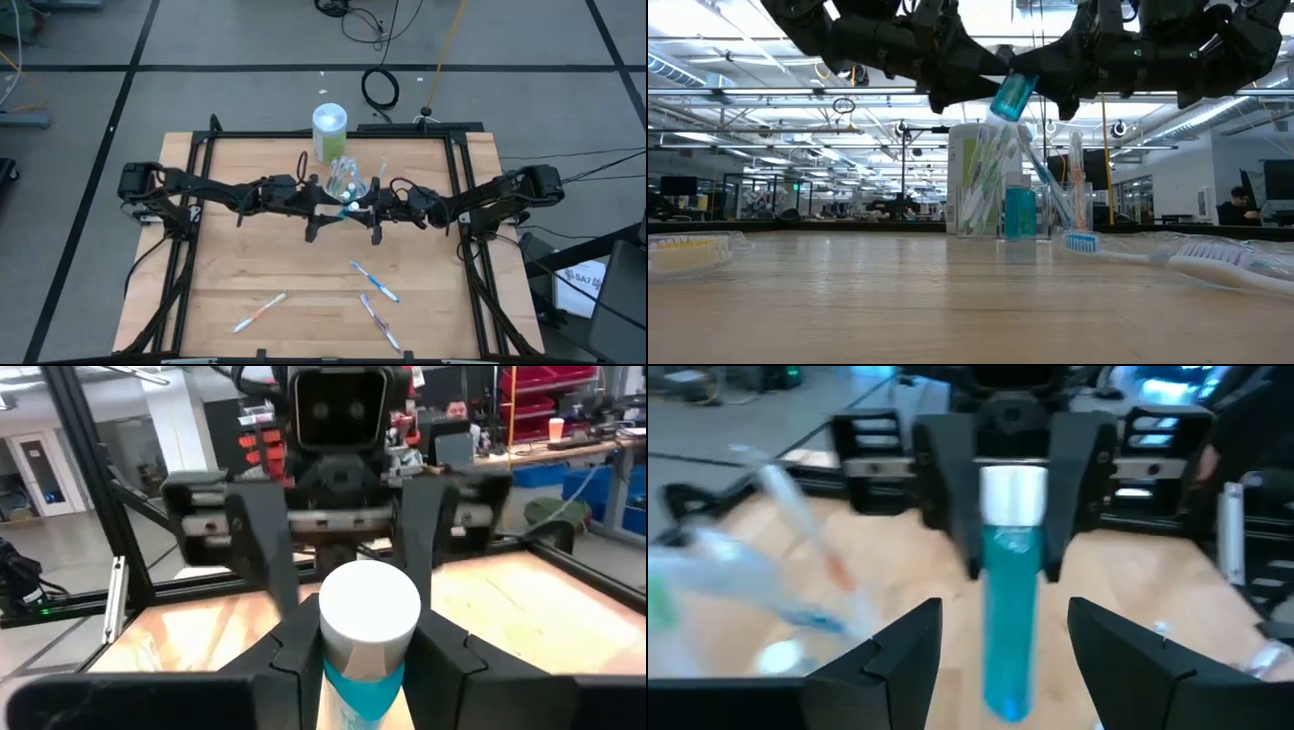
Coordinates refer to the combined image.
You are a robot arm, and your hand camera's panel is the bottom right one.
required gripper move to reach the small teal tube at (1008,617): 0.2 cm to the right, 0.4 cm down, 0.0 cm forward.
